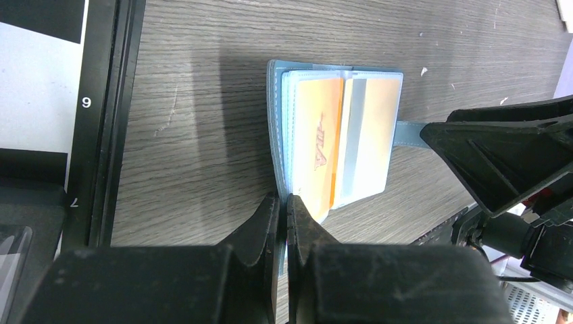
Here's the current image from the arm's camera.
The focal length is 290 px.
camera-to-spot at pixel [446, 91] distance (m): 0.29
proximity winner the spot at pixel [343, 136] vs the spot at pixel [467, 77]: spot at pixel [343, 136]
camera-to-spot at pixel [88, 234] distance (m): 0.11
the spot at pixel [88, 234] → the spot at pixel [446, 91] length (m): 0.31
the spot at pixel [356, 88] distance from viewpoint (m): 0.18
